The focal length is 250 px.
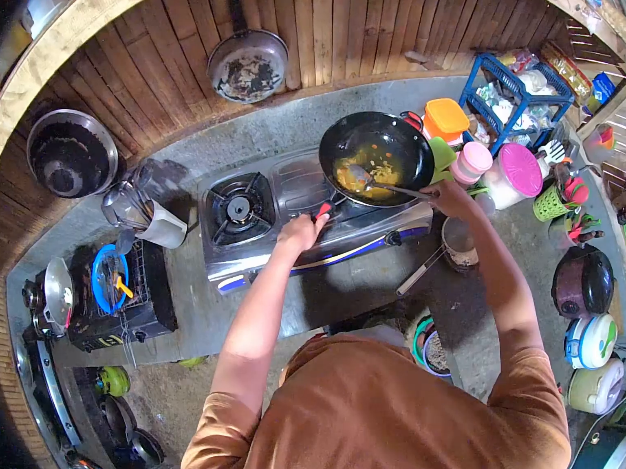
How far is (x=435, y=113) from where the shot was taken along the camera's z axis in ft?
2.378

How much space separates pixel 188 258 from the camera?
839 millimetres

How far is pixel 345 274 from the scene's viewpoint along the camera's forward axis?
78.4 cm

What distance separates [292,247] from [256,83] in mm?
370

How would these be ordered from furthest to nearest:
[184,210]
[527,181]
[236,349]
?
1. [184,210]
2. [527,181]
3. [236,349]

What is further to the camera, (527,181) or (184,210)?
(184,210)

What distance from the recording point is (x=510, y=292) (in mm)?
313

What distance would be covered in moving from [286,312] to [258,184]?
408 mm

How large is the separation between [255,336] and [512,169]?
88.2 centimetres

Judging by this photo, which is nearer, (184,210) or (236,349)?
(236,349)

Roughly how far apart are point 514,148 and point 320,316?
912 mm

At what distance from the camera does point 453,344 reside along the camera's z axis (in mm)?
708

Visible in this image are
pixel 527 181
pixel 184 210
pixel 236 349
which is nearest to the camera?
pixel 236 349

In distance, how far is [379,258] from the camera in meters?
0.774

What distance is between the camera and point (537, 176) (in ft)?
2.017

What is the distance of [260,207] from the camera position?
0.741 metres

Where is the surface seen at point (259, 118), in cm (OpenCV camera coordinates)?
(-16.6, -34.4, 68.2)

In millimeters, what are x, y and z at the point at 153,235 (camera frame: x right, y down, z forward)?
(-512, 7, 682)

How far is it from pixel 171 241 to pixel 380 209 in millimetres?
707

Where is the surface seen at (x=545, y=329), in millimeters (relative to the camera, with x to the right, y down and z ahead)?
(955, 417, 645)

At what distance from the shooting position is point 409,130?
665mm

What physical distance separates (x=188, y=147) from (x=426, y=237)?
0.817 m
